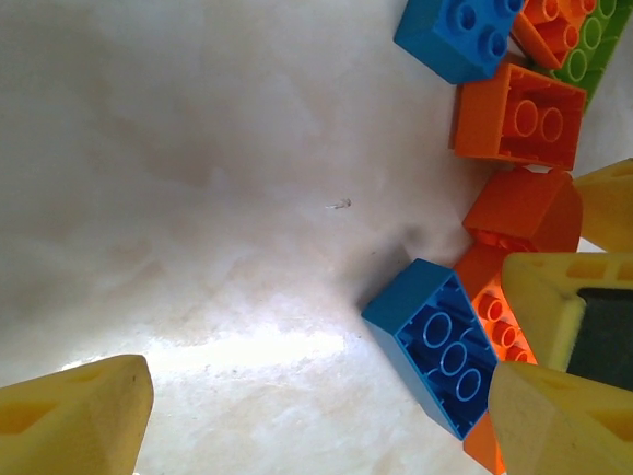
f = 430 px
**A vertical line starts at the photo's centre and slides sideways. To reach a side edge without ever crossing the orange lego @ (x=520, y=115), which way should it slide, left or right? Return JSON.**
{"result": "left"}

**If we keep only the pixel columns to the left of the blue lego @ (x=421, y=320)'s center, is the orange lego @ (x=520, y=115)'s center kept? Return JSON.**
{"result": "no"}

